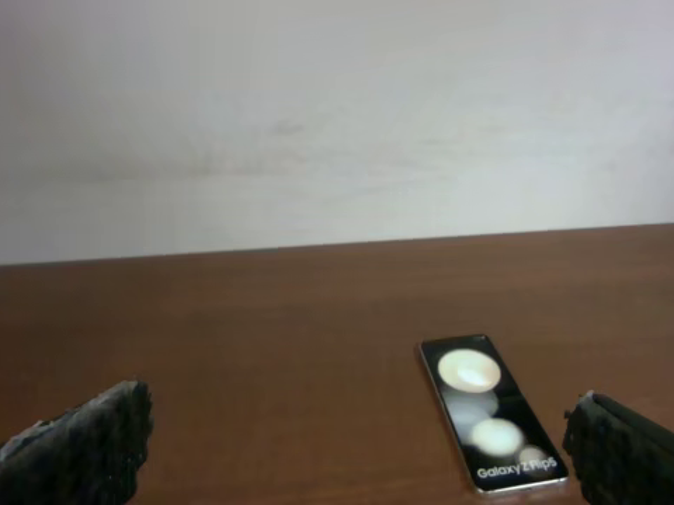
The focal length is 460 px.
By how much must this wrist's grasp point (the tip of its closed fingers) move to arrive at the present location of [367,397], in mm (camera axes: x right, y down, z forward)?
(21, 95, 308)

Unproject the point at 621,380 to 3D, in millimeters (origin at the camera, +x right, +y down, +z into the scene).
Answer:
(258, 117, 394)

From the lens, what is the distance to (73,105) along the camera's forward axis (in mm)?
580

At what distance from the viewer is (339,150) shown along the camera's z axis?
60.8cm

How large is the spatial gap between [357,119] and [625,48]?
35.1cm

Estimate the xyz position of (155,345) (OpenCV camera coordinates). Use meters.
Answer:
(-0.189, 0.098, 0.490)

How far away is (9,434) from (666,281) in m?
0.70

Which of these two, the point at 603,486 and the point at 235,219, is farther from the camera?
the point at 235,219

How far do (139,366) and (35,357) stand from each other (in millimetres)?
119

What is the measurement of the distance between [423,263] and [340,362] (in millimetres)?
219

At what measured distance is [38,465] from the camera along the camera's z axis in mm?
67

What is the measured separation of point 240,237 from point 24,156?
0.29 meters

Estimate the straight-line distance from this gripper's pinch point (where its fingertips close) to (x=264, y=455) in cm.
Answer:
29.8

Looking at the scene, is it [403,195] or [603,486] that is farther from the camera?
[403,195]

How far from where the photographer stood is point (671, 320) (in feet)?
1.51

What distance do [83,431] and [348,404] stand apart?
340 millimetres

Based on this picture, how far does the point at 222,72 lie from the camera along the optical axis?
0.56 m

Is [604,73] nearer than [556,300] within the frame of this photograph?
No

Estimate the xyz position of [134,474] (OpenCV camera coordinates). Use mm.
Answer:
(-40, 44, 93)

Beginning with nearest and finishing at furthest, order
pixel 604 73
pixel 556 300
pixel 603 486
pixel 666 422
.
pixel 603 486
pixel 666 422
pixel 556 300
pixel 604 73

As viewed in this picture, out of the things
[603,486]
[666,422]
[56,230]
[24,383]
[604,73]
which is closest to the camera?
[603,486]

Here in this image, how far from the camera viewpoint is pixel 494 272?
22.57 inches

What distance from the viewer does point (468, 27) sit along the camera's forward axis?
53.8 cm

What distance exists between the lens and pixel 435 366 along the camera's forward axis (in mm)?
421

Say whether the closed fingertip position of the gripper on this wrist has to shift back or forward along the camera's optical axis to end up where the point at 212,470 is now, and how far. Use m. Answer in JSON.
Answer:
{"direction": "forward", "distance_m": 0.255}

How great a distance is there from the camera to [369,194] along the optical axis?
2.092ft

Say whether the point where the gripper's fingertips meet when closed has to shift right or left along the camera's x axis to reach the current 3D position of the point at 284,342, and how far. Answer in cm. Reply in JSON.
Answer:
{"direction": "left", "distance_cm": 6.0}
